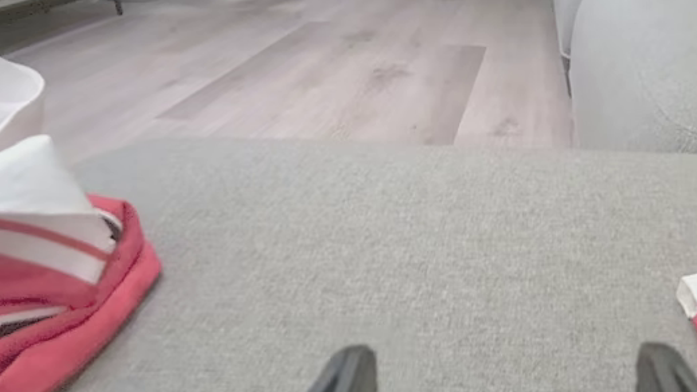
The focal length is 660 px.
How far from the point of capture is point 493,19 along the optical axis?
2.771 m

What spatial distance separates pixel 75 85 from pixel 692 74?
5.823 feet

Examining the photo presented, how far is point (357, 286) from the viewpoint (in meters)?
0.273

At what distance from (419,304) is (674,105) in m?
0.483

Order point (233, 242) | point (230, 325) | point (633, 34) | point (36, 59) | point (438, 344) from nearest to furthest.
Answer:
1. point (438, 344)
2. point (230, 325)
3. point (233, 242)
4. point (633, 34)
5. point (36, 59)

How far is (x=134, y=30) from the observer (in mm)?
2678

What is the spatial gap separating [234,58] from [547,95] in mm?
999

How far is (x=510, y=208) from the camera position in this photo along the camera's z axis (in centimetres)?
32.6

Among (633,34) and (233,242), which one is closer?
(233,242)

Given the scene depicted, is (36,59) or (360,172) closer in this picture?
(360,172)

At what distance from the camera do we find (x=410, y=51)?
7.503 feet

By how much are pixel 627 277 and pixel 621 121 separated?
522mm

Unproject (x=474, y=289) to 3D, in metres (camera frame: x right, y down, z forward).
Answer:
(0.050, 0.037, 0.260)

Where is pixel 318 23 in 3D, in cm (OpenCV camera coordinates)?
(-9.4, -65.1, 275.8)

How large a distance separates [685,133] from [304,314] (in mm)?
466

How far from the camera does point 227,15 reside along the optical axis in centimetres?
291.5

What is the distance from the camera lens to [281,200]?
367mm

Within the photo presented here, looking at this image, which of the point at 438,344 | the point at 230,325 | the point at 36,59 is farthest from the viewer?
the point at 36,59

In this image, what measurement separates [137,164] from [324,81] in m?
1.591

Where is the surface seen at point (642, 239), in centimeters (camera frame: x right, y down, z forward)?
(13.3, 1.8, 28.2)

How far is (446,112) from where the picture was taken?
169.7 cm

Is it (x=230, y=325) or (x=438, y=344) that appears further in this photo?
(x=230, y=325)

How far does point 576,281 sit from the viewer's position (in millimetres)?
256
